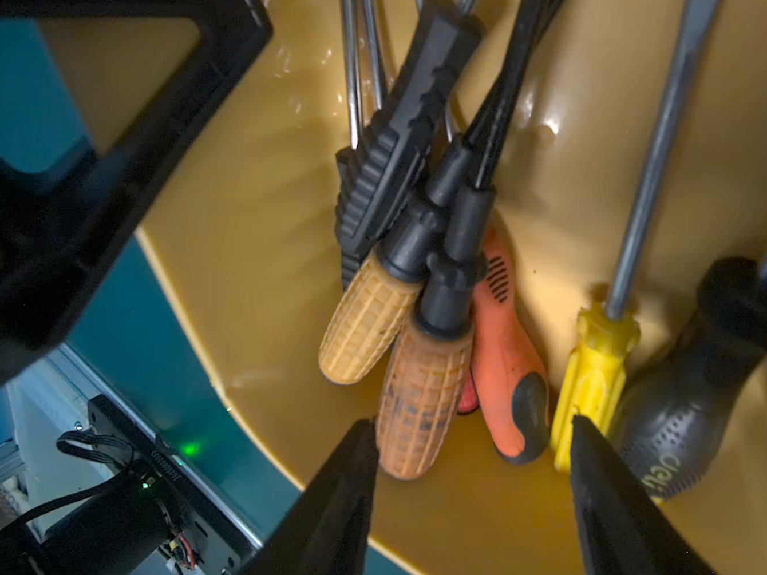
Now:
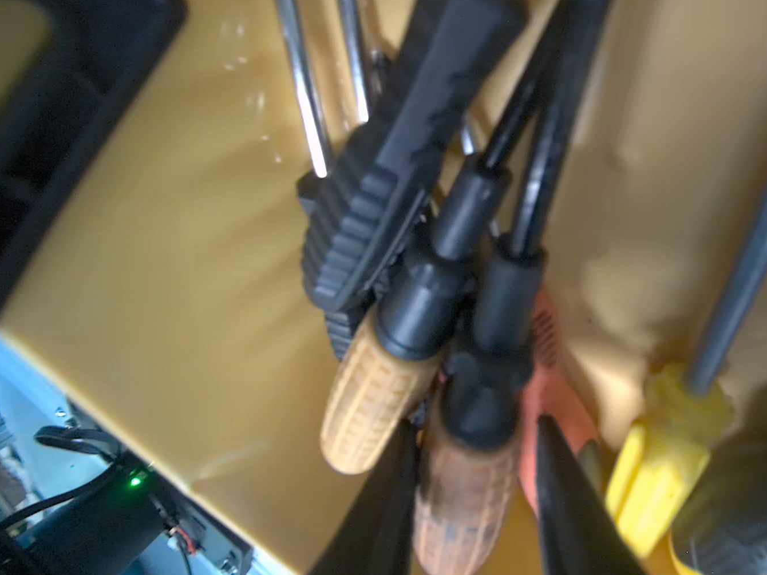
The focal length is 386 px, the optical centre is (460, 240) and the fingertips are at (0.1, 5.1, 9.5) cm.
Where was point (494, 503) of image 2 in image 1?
[449, 391]
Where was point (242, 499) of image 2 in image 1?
[263, 413]
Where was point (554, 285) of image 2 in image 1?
[513, 239]
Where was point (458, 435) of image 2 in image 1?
[425, 327]
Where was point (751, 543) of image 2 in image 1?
[651, 434]
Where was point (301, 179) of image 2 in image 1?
[339, 151]
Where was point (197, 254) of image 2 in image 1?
[255, 202]
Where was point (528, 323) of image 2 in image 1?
[482, 242]
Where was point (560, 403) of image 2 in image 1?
[511, 334]
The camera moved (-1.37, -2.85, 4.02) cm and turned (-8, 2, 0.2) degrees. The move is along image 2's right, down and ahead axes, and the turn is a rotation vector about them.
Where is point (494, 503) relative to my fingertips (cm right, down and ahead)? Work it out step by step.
Match in image 1: (449, 391)
Lens distortion: small
Without the rotation = (449, 391) rotated by (8, -2, -0.2) degrees = (437, 332)
Parallax in y = 332 − 503 = -171 px
Pixels from centre = 332 − 240 = 92 px
Depth = (focal length × move down − pixels from centre × move ahead) ÷ parallax = (386 × (-2.85) − 92 × 4.02) ÷ (-171) = (-1100.1 − 369.84) ÷ (-171) = -1469.94 ÷ (-171) = 8.6 cm
Right of the camera ≈ 0.8 cm
Down from the camera ≈ 5.5 cm
From the fingertips = (right, down, depth) − fingertips = (0.8, 5.5, 8.6) − (0.1, 5.1, 9.5) = (0.7, 0.4, -0.9) cm
Between the fingers? yes
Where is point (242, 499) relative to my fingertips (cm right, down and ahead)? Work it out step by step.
Match in image 1: (263, 413)
Lens distortion: small
Without the rotation = (263, 413) rotated by (8, -2, -0.2) degrees = (257, 355)
Parallax in y = 355 − 499 = -144 px
Pixels from centre = 355 − 240 = 115 px
Depth = (focal length × move down − pixels from centre × move ahead) ÷ parallax = (386 × (-2.85) − 115 × 4.02) ÷ (-144) = (-1100.1 − 462.3) ÷ (-144) = -1562.4 ÷ (-144) = 10.9 cm
Right of the camera ≈ -6.2 cm
Down from the camera ≈ 6.9 cm
From the fingertips = (right, down, depth) − fingertips = (-6.2, 6.9, 10.9) − (0.1, 5.1, 9.5) = (-6.3, 1.8, 1.4) cm
Between the fingers? no
